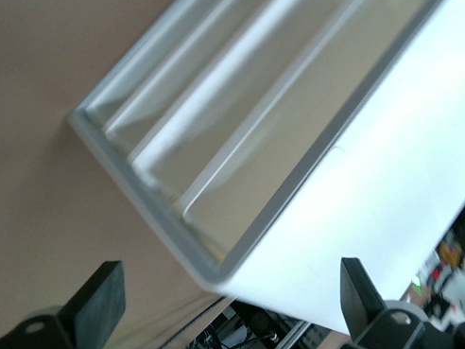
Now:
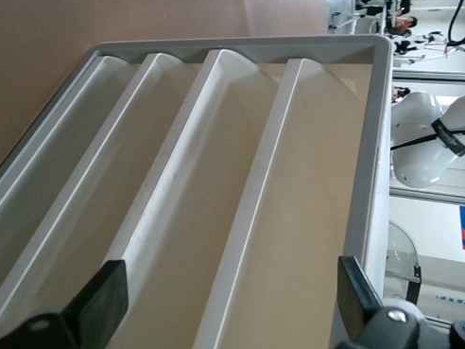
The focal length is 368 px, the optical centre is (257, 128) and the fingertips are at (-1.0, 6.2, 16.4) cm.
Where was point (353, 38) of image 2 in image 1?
out of view
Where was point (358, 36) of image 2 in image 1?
out of view
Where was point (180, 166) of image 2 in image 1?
[254, 43]
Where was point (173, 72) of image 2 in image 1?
out of view
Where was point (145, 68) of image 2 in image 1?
out of view
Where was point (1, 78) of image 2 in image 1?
out of view
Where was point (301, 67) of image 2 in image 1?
out of view
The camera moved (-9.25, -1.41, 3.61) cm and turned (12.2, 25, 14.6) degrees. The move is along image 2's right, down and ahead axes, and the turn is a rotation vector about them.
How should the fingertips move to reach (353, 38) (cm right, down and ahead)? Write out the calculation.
Same point in image 1: out of view, so can't triangulate
Estimated depth ~ 26.9 cm
Right of the camera = (x - centre x) * depth / focal length = (353 - 257) * 26.9 / 368 = 7.0 cm
Down from the camera = (y - centre y) * depth / focal length = (38 - 128) * 26.9 / 368 = -6.6 cm
Offset = (right, down, depth) - fingertips = (7.0, -6.6, 26.9) - (-1.0, 6.2, 16.4) = (8.0, -12.8, 10.5) cm
Between the fingers? no
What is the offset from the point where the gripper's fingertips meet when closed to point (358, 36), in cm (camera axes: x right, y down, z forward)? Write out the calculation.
Same point in image 1: out of view, so can't triangulate
Estimated depth ~ 27.0 cm
Right of the camera = (x - centre x) * depth / focal length = (358 - 257) * 27.0 / 368 = 7.4 cm
Down from the camera = (y - centre y) * depth / focal length = (36 - 128) * 27.0 / 368 = -6.8 cm
Offset = (right, down, depth) - fingertips = (7.4, -6.8, 27.0) - (-1.0, 6.2, 16.4) = (8.4, -13.0, 10.6) cm
Between the fingers? no
